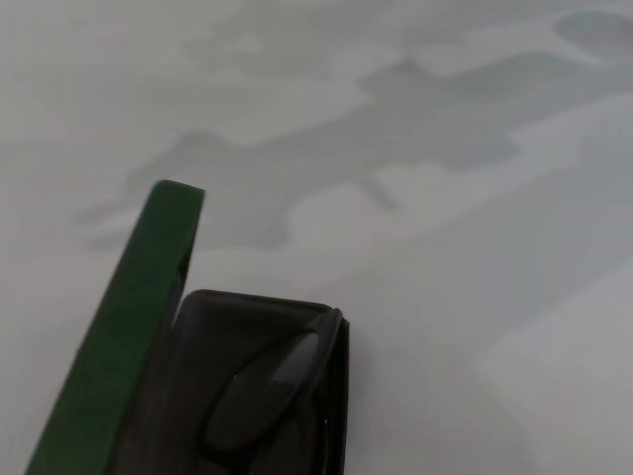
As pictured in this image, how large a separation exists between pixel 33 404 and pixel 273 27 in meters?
0.28

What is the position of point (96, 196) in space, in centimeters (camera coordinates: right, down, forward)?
(-10.6, -2.2, 30.0)

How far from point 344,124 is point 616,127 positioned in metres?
0.15

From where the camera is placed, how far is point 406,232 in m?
0.29

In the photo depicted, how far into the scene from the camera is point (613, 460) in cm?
21.7

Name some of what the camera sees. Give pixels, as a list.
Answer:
- black glasses (262, 390)

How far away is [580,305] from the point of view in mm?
261

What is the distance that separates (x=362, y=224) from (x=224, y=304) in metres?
0.09

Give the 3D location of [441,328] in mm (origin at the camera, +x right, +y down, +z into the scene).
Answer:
(55, 37, 252)

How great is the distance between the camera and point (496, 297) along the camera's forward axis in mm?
263

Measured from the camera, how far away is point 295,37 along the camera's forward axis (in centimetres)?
39.9

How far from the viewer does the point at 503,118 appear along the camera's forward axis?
1.137ft

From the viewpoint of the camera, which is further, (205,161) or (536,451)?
(205,161)

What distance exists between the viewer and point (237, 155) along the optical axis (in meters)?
0.32

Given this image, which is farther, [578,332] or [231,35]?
[231,35]

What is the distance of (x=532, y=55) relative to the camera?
0.39m

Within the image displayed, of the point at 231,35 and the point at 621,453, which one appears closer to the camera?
the point at 621,453

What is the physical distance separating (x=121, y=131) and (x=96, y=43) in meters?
0.09
